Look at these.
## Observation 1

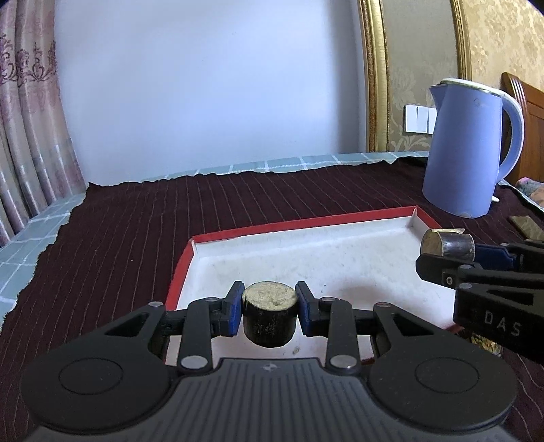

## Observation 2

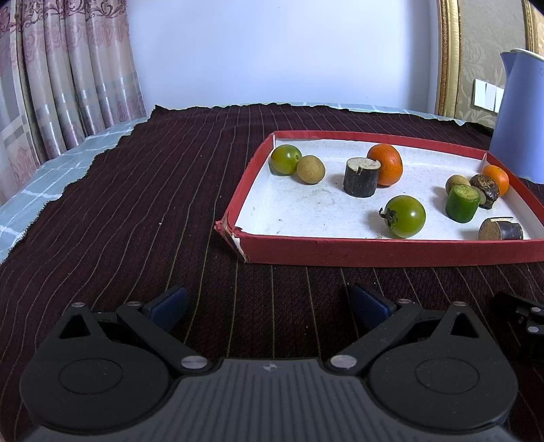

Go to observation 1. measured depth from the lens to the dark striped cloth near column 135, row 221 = 426 mm
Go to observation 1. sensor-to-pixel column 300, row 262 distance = 296 mm
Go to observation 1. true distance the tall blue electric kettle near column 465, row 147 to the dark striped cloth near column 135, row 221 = 587 mm
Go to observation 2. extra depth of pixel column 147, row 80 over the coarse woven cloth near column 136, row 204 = 661 mm
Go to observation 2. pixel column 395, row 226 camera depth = 174 mm
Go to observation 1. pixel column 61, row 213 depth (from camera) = 516 mm
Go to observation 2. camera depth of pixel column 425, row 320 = 77 mm
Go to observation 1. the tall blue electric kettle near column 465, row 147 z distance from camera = 303 mm
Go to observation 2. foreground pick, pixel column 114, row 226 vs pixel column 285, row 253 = Pixel column 285, row 253
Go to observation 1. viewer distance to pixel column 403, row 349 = 60 mm
